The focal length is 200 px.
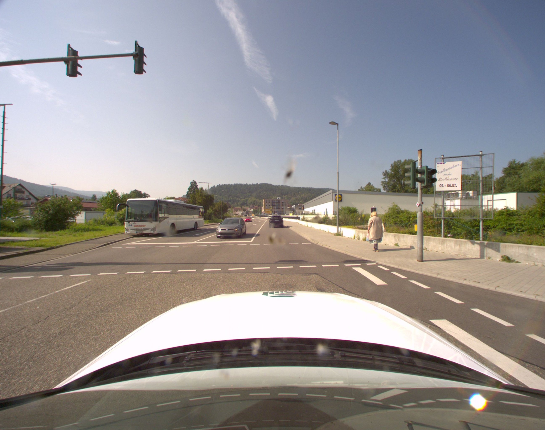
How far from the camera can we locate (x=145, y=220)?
1532 cm

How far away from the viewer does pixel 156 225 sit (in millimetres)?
15621

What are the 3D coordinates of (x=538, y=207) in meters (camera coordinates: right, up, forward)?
(21.52, 0.51, 16.76)

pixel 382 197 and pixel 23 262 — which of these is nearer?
pixel 23 262

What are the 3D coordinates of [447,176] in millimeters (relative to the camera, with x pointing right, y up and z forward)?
(7248, 1540, 8629)

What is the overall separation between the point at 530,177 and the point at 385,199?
2631 cm

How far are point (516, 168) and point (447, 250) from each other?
69159mm

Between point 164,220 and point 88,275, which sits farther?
point 164,220

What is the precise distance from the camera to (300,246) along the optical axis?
982cm

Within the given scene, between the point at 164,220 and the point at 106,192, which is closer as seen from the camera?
the point at 164,220

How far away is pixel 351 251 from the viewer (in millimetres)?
8222

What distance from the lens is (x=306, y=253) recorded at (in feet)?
26.5

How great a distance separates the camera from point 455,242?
7199 millimetres

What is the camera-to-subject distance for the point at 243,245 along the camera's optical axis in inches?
413

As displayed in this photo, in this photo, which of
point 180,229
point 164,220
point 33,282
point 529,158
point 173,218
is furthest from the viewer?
point 529,158

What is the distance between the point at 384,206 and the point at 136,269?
5945 centimetres

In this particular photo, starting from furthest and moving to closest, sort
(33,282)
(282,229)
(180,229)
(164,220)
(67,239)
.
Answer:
(282,229)
(180,229)
(164,220)
(67,239)
(33,282)

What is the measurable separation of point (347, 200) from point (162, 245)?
51.3 meters

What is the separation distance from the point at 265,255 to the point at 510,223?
23.0m

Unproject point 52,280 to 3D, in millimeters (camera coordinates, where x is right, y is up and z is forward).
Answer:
(-5654, -1662, 5157)

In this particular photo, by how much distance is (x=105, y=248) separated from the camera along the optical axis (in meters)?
10.2

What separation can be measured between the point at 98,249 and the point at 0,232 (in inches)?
148

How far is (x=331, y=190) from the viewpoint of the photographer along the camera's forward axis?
184 ft
